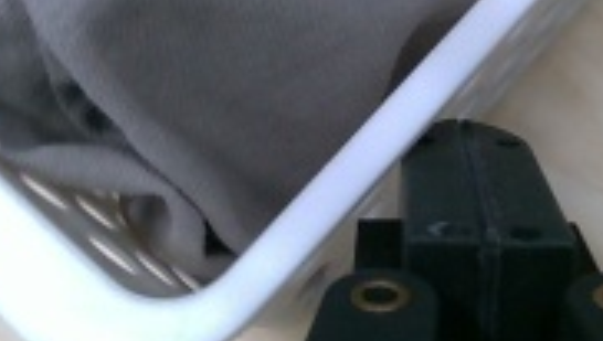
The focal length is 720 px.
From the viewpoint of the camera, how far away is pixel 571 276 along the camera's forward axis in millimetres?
72

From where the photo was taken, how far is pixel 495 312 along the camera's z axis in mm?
74

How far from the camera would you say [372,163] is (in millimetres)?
93

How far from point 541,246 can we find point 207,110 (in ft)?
0.292

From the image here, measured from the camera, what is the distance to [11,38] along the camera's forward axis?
0.502 ft

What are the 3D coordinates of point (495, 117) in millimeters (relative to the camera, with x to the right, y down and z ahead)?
(45, -12, 163)

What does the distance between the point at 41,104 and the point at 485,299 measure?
0.359 feet

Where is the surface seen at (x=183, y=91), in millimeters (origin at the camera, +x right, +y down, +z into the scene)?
(-23, -16, 146)

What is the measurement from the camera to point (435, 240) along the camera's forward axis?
0.075 metres

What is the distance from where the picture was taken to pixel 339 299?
2.80 inches

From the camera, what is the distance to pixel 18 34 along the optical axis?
0.156 metres

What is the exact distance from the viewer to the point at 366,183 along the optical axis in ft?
0.305

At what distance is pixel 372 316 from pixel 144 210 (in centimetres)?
9.9

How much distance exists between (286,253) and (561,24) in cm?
10.3

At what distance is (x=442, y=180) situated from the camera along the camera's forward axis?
8.8 cm

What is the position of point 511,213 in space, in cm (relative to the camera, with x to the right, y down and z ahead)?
(2.3, 0.5, 7.8)
